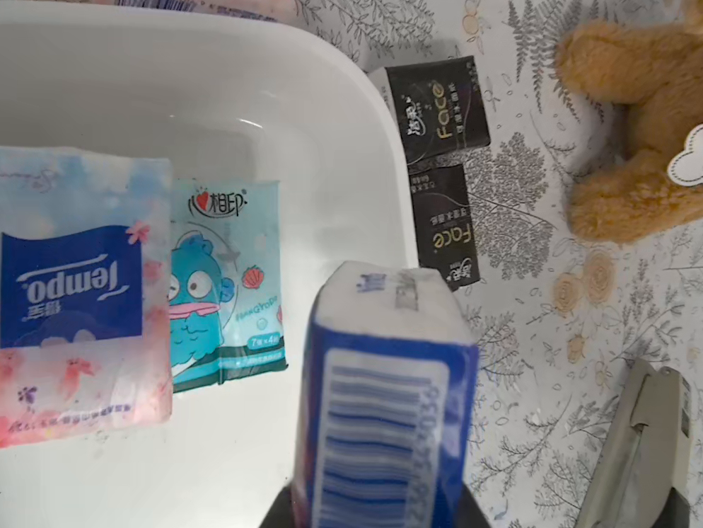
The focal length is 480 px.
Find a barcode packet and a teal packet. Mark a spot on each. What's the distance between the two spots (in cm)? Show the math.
Barcode packet: pixel (391, 352), depth ~ 6.9 cm
Teal packet: pixel (226, 338), depth ~ 18.1 cm
Gap across the image ~ 6.0 cm
Depth gap = 18.1 - 6.9 = 11.2 cm
Distance = sqrt(gap across the image**2 + depth gap**2) = sqrt(6.0**2 + 11.2**2) = 12.7 cm
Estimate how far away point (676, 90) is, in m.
0.300
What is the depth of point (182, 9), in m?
0.185
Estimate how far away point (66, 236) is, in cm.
12.9
